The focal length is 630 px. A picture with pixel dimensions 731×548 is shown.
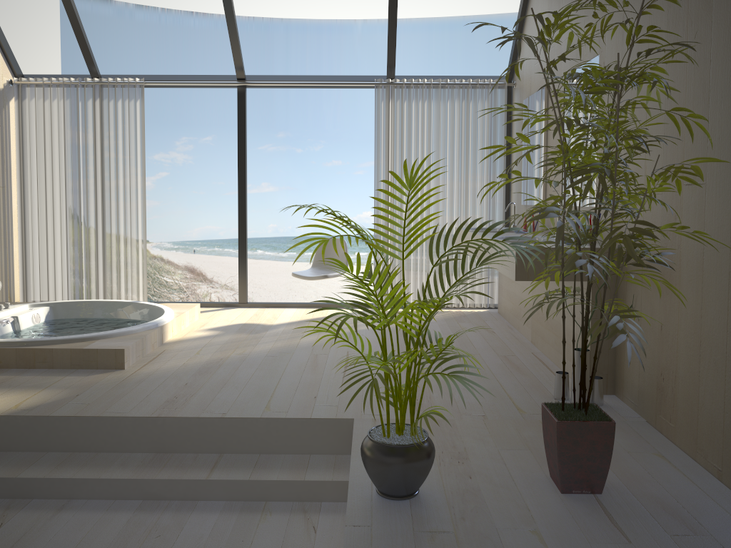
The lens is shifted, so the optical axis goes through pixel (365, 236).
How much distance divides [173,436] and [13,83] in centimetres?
427

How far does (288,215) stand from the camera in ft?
52.8

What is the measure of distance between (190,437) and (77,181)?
369 cm

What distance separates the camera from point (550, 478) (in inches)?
91.2

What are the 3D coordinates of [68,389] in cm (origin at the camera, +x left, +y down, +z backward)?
(158, 82, -336)

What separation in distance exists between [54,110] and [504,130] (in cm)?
408

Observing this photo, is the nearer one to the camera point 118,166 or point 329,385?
point 329,385

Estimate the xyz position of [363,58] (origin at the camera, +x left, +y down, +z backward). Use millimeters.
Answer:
(45, -4483, -15912)

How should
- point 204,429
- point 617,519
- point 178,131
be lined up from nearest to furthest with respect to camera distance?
point 617,519, point 204,429, point 178,131

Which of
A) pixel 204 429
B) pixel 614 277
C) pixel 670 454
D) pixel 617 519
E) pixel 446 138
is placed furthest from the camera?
pixel 446 138

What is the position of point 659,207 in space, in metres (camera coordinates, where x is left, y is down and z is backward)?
(-1.31, -0.13, -2.81)

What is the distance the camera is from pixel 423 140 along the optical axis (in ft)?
18.7

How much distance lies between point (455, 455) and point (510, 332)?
2456 mm

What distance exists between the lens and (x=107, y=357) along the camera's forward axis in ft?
12.3

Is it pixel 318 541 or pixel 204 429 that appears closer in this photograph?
pixel 318 541

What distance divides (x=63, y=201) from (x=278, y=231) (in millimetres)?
10323

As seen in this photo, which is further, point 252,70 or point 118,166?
point 252,70

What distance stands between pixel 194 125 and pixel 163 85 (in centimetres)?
999

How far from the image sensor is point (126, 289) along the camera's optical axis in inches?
229

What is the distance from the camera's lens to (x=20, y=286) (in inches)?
229

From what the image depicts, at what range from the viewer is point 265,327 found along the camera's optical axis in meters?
5.02

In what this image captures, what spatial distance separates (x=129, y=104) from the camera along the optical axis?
5707 mm

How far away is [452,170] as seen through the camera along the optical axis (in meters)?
5.72
